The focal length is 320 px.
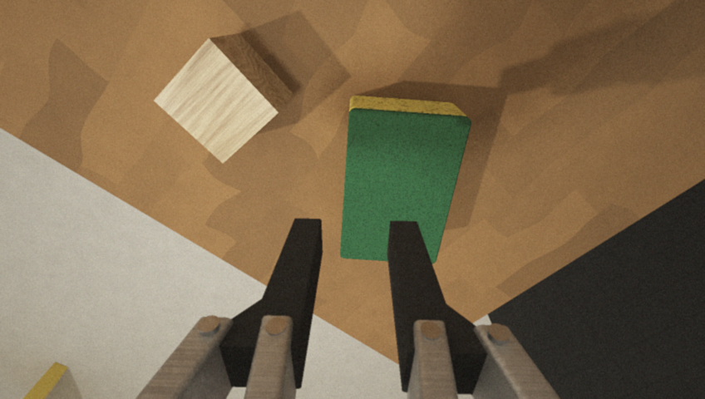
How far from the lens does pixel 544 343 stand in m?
0.589

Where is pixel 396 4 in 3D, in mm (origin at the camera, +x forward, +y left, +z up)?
(196, -27, 118)

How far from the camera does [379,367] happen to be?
1.917 meters

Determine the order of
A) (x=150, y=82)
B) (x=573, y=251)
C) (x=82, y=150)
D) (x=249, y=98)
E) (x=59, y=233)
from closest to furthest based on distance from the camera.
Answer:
(x=249, y=98) → (x=150, y=82) → (x=82, y=150) → (x=573, y=251) → (x=59, y=233)

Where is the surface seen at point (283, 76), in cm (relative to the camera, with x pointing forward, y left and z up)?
(21.7, 4.6, 8.2)

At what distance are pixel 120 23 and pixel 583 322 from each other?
72.6 centimetres

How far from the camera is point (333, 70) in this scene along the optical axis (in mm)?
215

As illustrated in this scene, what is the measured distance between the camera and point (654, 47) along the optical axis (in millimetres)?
205

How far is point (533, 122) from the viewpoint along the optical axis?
0.230 m

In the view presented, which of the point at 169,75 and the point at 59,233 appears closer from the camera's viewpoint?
the point at 169,75

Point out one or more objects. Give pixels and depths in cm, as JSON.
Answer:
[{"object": "sponge", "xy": [399, 171], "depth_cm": 20.6}, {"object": "cube", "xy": [224, 95], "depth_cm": 17.7}]

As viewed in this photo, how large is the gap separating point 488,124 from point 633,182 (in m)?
0.130

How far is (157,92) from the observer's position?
224 millimetres

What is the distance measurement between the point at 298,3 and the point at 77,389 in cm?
288.4

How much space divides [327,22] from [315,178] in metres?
0.108

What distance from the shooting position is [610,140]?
0.236 m

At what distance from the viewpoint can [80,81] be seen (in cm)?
22.1

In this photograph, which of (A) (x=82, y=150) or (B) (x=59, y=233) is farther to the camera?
(B) (x=59, y=233)
